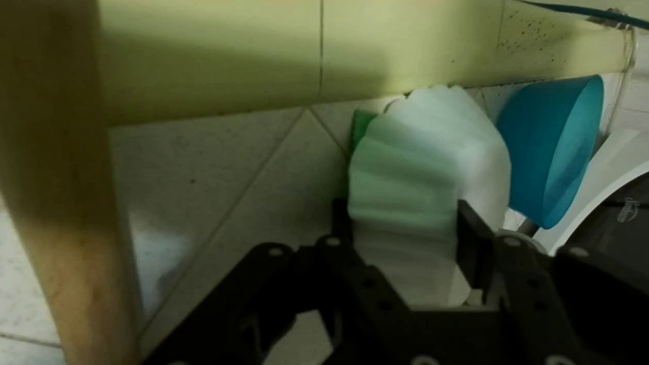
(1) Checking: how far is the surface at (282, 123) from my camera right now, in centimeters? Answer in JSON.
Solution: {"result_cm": 13.3}
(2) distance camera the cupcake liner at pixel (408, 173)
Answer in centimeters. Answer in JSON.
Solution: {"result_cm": 15.4}
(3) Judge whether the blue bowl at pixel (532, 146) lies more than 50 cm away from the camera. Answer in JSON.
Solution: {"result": false}
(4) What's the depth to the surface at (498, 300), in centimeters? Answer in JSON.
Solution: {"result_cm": 10.5}
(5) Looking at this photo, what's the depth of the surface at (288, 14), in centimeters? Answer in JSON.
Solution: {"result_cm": 12.0}
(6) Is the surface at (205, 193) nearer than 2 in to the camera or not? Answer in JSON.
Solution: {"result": false}
